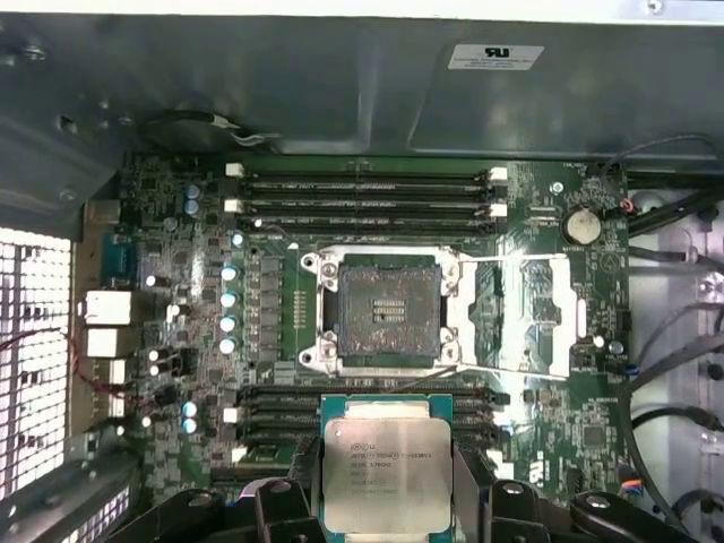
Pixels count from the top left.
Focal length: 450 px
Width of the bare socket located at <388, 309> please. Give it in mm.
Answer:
86 millimetres
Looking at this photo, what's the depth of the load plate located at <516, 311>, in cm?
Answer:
26.5 centimetres
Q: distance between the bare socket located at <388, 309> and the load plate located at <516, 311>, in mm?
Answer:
76 millimetres
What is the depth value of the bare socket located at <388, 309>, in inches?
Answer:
10.2 inches
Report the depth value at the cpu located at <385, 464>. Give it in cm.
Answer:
15.1 centimetres
